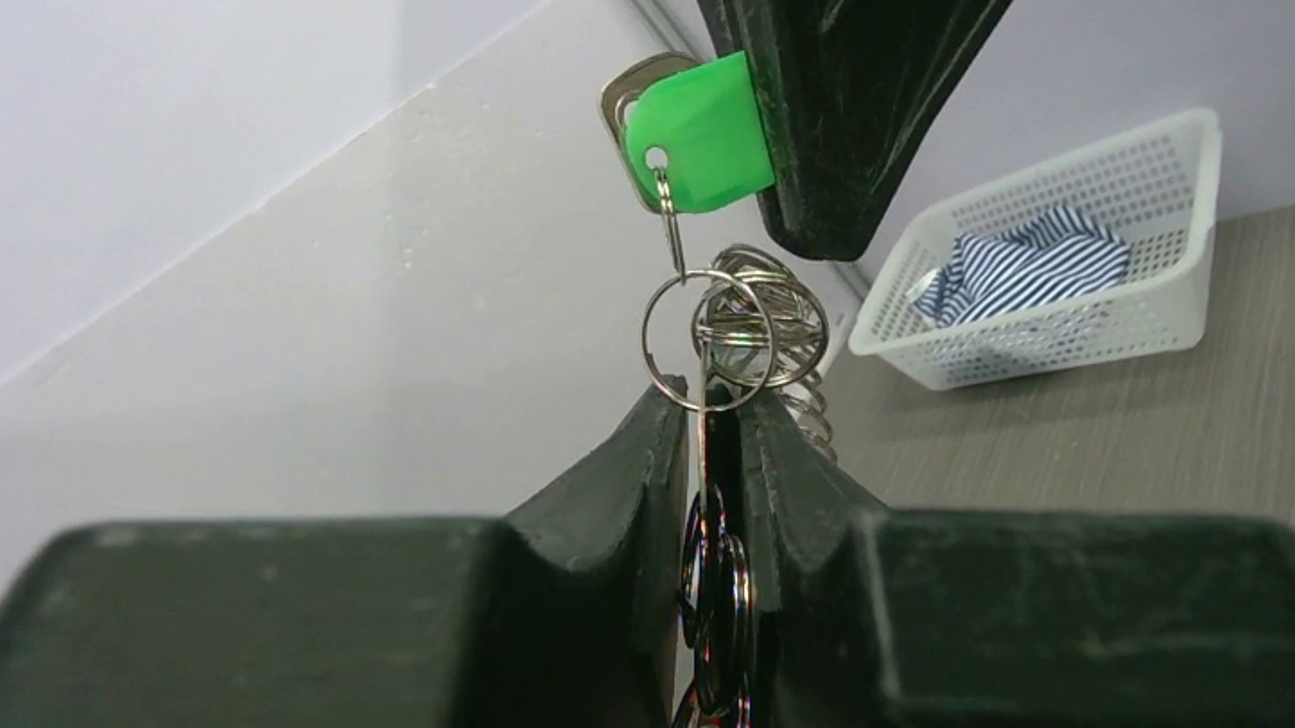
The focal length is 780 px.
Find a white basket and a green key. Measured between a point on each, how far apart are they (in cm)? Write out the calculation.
White basket: pixel (1138, 180), depth ≈ 78.2 cm
Green key: pixel (687, 119), depth ≈ 11.8 cm
Offset across the image ≈ 43.9 cm
Depth offset = 78.2 − 11.8 = 66.4 cm
Straight-line distance = √(offset across the image² + depth offset²) = √(43.9² + 66.4²) = 79.6 cm
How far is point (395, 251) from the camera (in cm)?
74.5
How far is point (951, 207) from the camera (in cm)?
91.7
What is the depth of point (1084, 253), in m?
0.79
